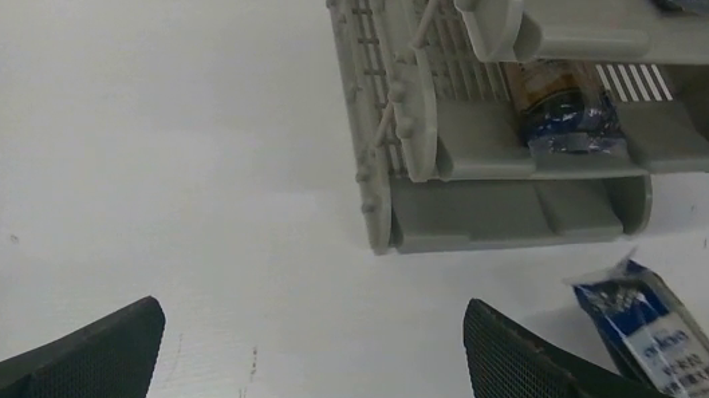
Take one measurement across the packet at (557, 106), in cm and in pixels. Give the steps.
Physical span ≈ 6.1 cm
Edges: (515, 108), (613, 105)
Span in pixels = √((613 − 515)² + (108 − 105)²) = 98 px
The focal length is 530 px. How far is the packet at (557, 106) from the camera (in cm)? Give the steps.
Depth = focal length × physical span ÷ span in pixels = 530 × 6.1 ÷ 98 = 33.0 cm
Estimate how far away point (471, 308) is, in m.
0.143
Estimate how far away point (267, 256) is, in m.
0.411
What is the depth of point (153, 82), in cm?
46.4
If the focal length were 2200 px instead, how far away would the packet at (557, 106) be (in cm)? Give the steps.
Depth = focal length × physical span ÷ span in pixels = 2200 × 6.1 ÷ 98 = 136.9 cm
